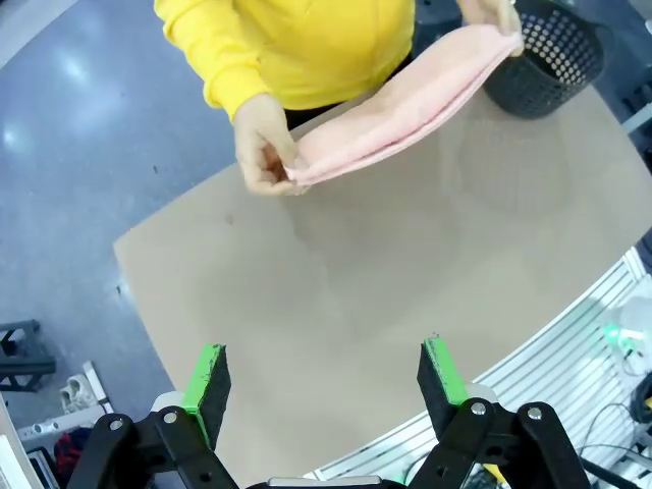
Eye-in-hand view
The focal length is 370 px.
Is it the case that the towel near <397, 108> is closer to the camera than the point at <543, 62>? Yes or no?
yes
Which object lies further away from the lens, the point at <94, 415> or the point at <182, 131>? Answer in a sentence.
Of the point at <94, 415> and the point at <182, 131>, the one farther from the camera is the point at <182, 131>.
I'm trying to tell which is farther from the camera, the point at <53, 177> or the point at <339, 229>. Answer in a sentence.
Looking at the point at <53, 177> and the point at <339, 229>, the one further back is the point at <53, 177>.
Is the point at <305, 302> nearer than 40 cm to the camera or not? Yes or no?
no
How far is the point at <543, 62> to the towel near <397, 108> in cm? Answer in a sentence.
distance from the point at <543, 62> to the towel near <397, 108> is roughly 56.1 cm
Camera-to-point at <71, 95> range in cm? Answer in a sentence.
The estimated depth of the point at <71, 95> from the camera is 183.9 cm.
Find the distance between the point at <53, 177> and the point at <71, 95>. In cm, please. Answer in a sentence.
The estimated distance from the point at <71, 95> to the point at <53, 177> is 58.2 cm.
